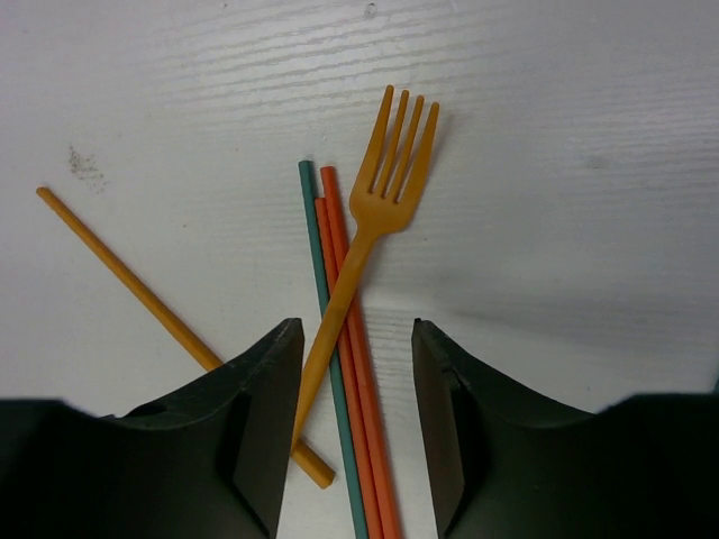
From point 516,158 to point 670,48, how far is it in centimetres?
4.7

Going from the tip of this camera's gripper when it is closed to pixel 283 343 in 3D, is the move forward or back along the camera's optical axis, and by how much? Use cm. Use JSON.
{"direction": "back", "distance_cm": 3.1}

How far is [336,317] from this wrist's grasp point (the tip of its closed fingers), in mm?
16

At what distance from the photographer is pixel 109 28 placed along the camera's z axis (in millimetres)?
168

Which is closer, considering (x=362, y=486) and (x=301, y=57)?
(x=301, y=57)

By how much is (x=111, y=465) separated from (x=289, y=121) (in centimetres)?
13.3

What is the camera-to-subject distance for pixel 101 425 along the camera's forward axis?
0.136ft

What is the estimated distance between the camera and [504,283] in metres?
0.149

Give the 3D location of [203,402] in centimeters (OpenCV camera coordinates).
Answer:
(-2.7, 2.4, 7.8)

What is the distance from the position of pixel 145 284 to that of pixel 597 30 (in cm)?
19.4

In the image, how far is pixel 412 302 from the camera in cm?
16.1

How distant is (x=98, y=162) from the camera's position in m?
0.187

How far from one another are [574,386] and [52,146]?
0.765 feet

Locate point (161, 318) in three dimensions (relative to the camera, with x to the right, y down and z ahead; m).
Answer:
(-0.086, 0.023, 0.196)

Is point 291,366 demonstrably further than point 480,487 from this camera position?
Yes

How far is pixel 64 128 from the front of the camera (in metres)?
0.188

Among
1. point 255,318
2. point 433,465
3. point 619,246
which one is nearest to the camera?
point 433,465

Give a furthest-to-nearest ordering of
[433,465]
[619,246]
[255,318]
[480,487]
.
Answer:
[255,318] > [619,246] > [433,465] > [480,487]

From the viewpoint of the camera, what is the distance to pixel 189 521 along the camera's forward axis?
62mm

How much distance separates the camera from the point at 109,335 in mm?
214

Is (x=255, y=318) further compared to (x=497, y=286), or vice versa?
(x=255, y=318)

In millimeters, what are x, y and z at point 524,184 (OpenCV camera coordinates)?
(53, -26, 139)

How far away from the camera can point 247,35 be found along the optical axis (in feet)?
0.501

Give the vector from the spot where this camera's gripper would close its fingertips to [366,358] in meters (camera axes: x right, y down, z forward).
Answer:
(0.004, 0.015, 0.023)

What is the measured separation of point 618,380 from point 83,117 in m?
0.229

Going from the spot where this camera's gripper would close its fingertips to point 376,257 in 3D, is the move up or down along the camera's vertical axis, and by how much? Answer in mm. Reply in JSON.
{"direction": "up", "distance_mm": 24}
